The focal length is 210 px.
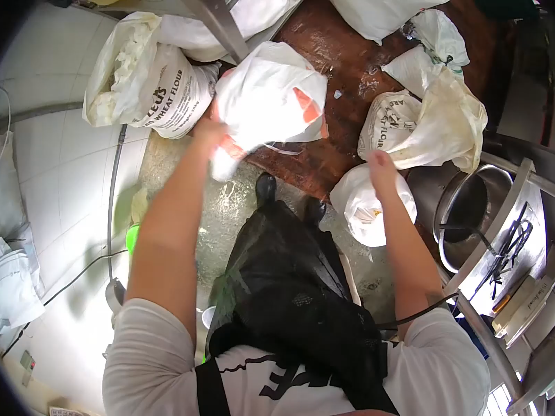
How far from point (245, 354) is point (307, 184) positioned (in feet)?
2.739

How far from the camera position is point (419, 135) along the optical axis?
52.7cm

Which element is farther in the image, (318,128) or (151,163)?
(151,163)

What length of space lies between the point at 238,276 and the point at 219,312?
0.341ft

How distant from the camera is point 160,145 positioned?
1.052 meters

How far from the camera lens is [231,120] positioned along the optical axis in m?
0.534

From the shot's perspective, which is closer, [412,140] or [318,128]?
[412,140]

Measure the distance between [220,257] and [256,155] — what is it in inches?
29.01

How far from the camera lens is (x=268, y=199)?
1.085 m

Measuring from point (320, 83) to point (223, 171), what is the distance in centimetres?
38.2

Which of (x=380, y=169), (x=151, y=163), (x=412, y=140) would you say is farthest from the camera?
(x=151, y=163)

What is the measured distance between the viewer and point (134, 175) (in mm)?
1058

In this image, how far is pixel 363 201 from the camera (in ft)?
2.182

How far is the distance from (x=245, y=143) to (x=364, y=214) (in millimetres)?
453

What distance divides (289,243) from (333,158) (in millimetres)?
530

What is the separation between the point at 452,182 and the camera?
64.3 cm

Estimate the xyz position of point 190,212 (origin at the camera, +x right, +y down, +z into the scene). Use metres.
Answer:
(-0.135, 0.006, 0.311)

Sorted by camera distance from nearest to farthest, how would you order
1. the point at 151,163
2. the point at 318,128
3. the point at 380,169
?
the point at 380,169, the point at 318,128, the point at 151,163

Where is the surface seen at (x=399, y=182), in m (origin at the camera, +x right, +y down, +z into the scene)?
(0.435, -0.095, 0.675)

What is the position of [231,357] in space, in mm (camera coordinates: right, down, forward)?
(-57, 174, 201)

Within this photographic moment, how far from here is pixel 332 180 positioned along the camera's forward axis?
38.72 inches

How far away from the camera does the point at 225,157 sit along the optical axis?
518 millimetres
